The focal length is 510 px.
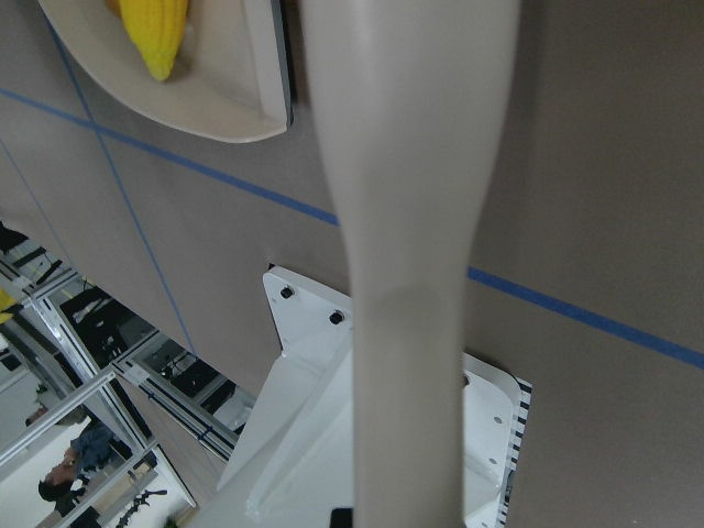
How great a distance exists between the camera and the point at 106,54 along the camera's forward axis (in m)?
0.372

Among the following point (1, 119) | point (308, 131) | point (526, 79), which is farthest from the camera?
point (1, 119)

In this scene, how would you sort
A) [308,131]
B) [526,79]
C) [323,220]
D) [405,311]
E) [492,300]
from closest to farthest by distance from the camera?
[405,311] → [526,79] → [492,300] → [308,131] → [323,220]

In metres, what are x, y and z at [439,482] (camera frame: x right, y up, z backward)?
(0.019, -0.050, -0.115)

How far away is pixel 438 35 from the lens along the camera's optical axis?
0.467 ft

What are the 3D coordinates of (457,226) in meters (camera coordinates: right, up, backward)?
(0.032, 0.011, -0.158)

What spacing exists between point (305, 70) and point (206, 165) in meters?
0.182

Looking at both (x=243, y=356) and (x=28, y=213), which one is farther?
(x=28, y=213)

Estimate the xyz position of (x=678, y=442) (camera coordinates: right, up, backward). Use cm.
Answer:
(19.5, -10.9, -30.5)

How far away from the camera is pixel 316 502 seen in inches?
15.43

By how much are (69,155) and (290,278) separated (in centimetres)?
42.4

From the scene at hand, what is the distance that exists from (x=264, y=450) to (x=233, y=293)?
0.220 m

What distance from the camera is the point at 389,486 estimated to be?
11.4cm

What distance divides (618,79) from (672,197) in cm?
5.8

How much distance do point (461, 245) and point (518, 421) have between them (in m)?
0.282

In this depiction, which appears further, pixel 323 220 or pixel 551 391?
pixel 323 220

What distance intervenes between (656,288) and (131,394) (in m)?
1.751

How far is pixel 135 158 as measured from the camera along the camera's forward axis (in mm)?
562

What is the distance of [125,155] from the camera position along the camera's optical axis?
57.2cm

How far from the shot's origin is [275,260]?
490 mm

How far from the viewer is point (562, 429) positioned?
365mm

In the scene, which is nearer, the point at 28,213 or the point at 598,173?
the point at 598,173

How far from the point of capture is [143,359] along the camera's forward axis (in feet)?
5.527
